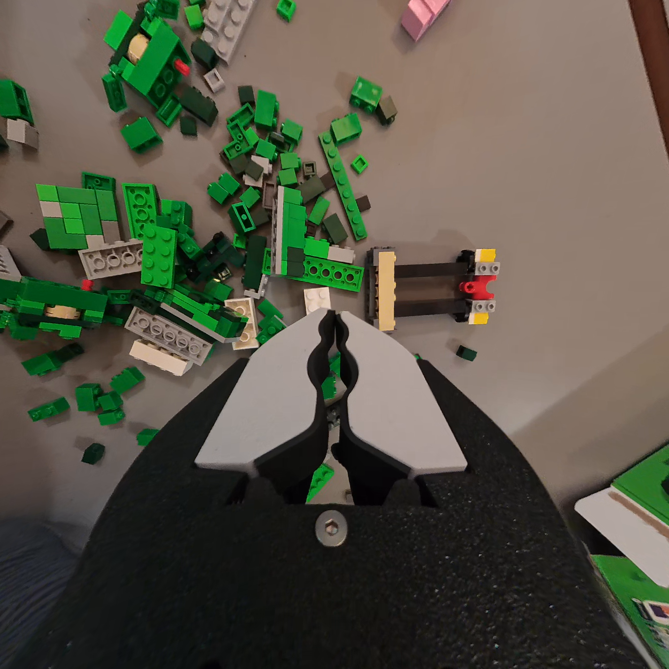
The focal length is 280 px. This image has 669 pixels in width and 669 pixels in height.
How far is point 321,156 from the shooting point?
0.559 feet

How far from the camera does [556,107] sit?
6.95 inches

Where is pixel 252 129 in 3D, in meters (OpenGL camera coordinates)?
(-0.047, 0.119, -0.163)

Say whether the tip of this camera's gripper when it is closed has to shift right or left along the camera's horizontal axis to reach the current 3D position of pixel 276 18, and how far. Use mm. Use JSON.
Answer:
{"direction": "left", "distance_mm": 32}

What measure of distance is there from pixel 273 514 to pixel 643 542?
0.976 ft

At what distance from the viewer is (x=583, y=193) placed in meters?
0.190

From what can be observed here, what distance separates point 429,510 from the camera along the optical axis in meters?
0.052

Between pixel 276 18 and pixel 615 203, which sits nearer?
pixel 276 18

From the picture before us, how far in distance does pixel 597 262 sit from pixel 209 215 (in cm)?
26.8

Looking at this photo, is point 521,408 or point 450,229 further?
point 521,408

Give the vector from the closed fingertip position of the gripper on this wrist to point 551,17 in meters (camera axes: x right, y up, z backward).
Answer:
(0.128, 0.177, -0.022)

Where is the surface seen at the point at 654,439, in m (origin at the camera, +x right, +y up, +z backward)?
(0.276, -0.091, -0.242)

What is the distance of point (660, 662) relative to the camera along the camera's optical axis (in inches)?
9.66

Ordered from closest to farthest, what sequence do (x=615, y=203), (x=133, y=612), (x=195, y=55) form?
(x=133, y=612), (x=195, y=55), (x=615, y=203)

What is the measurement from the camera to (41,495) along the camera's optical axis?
199 millimetres

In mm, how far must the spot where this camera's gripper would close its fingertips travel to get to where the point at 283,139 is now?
106

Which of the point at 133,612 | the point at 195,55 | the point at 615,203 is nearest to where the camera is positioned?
the point at 133,612

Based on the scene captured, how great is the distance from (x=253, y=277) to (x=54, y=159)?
0.409 ft

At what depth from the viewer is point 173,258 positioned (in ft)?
0.510

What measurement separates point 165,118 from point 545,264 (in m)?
0.258

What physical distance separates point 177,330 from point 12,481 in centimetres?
16.8

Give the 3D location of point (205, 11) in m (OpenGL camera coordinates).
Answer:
(-0.067, 0.166, -0.144)

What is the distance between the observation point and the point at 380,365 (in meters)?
0.093

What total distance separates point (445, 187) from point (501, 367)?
13.7cm

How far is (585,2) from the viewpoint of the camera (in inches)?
6.51

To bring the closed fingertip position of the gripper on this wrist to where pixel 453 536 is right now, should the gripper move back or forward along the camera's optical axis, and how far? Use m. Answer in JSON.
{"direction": "back", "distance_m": 0.095}

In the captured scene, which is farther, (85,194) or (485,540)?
(85,194)
